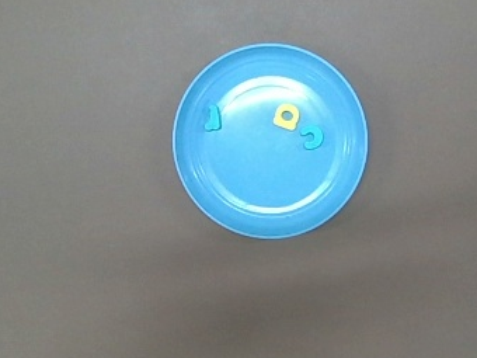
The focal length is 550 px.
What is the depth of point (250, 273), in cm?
59.7
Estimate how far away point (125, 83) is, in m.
0.563
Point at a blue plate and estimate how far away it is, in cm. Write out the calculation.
Location: (270, 139)
Edges: (173, 141), (366, 141)
Span in pixels = 366 − 173 = 193 px
True span ≈ 19.7 cm
Depth = focal length × true span ÷ span in pixels = 550 × 19.7 ÷ 193 = 56.1 cm
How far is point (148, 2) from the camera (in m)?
0.551
